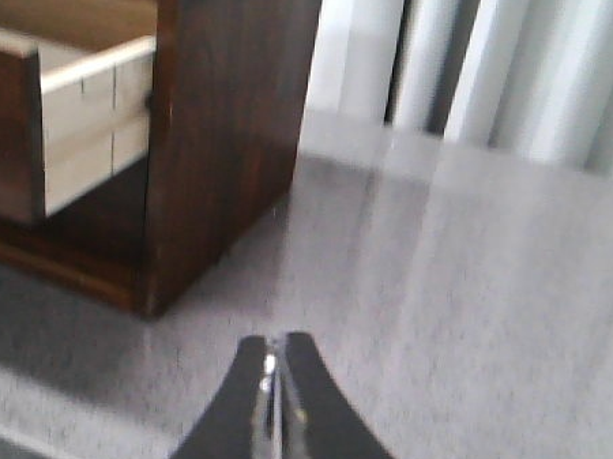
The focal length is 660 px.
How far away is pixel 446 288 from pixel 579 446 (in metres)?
0.160

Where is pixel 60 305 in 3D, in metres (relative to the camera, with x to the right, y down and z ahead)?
(-0.162, 0.050, 0.436)

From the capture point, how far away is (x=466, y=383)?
1.426ft

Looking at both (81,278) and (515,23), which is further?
(515,23)

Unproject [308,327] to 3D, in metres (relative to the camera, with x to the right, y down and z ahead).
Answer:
(0.001, 0.067, 0.458)

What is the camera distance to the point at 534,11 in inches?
30.98

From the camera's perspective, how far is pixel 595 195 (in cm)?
76.0

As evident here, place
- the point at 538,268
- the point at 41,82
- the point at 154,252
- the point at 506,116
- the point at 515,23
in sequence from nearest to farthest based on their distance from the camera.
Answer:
the point at 41,82, the point at 154,252, the point at 538,268, the point at 515,23, the point at 506,116

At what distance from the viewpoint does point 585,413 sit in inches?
16.91

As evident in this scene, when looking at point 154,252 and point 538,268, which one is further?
point 538,268

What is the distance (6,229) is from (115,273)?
0.283 feet

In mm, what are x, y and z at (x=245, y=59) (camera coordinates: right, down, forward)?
(-41, -115, 445)

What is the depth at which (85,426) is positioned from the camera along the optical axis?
1.159 ft

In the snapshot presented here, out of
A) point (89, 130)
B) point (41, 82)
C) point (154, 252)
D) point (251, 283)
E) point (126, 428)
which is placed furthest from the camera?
point (251, 283)

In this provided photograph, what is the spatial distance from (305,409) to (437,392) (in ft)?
1.159

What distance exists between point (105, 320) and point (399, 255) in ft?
0.835

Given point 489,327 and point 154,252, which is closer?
point 154,252

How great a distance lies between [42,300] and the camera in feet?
1.434

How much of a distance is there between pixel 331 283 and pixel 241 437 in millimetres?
432

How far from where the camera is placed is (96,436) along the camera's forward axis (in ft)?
1.142

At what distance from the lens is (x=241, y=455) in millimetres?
77

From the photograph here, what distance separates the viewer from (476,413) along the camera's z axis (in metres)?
0.412

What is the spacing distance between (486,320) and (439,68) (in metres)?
0.430
